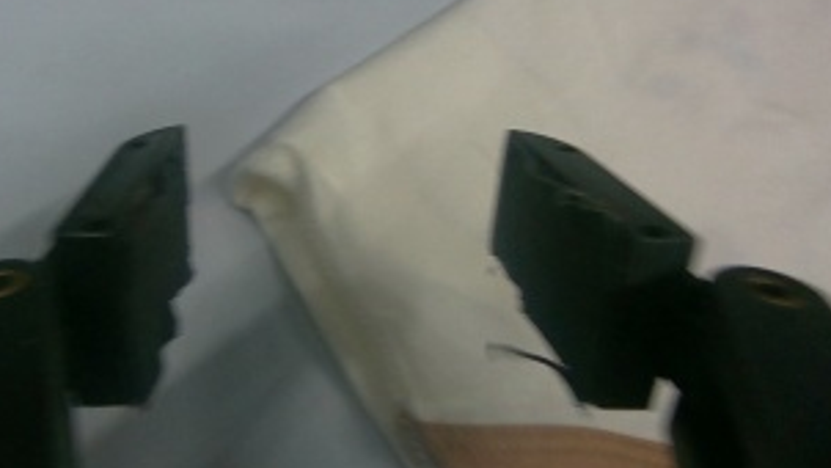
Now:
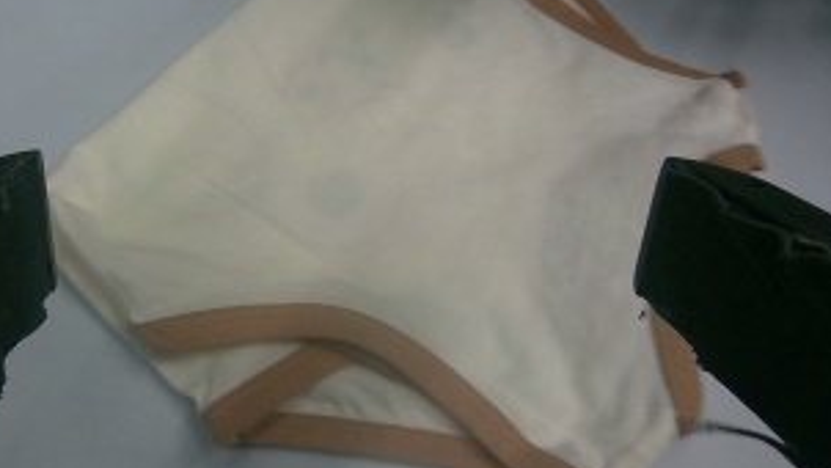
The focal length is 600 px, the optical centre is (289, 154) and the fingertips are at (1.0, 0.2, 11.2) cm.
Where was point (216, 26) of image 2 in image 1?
out of view
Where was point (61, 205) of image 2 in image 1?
[317, 180]
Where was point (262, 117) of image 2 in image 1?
[600, 108]
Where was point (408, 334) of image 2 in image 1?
out of view
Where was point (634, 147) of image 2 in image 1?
out of view
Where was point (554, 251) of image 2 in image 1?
out of view
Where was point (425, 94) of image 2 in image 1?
out of view
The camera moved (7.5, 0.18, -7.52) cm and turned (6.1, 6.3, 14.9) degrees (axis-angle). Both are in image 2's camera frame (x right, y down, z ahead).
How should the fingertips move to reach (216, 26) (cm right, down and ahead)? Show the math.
Same point in image 1: out of view, so can't triangulate
Depth by eye ≈ 27.7 cm
Right of the camera = (x - centre x) * depth / focal length = (216 - 289) * 27.7 / 600 = -3.4 cm
Down from the camera = (y - centre y) * depth / focal length = (26 - 154) * 27.7 / 600 = -5.9 cm
Offset = (right, down, depth) - fingertips = (-3.4, -5.9, 27.7) - (1.0, 0.2, 11.2) = (-4.4, -6.1, 16.5) cm
Would the fingertips close on that exact spot? no
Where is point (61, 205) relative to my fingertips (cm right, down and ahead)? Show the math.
Same point in image 1: (317, 180)
Lens distortion: small
Without the rotation = (317, 180) rotated by (-6.1, -6.3, -14.9) degrees = (266, 244)
Shift in x = 266 - 61 = 205 px
Pixels from centre = 266 - 289 = -23 px
Depth = (focal length * move right - pixels from centre * move ahead) / shift = (600 * 7.5 - (-23) * (-7.52)) / 205 = (4500 - 172.96) / 205 = 4327.04 / 205 = 21.1 cm
Right of the camera = (x - centre x) * depth / focal length = (61 - 289) * 21.1 / 600 = -8.0 cm
Down from the camera = (y - centre y) * depth / focal length = (205 - 154) * 21.1 / 600 = 1.8 cm
Offset = (right, down, depth) - fingertips = (-8.0, 1.8, 21.1) - (1.0, 0.2, 11.2) = (-9.0, 1.6, 9.9) cm
Would the fingertips close on that exact spot? no
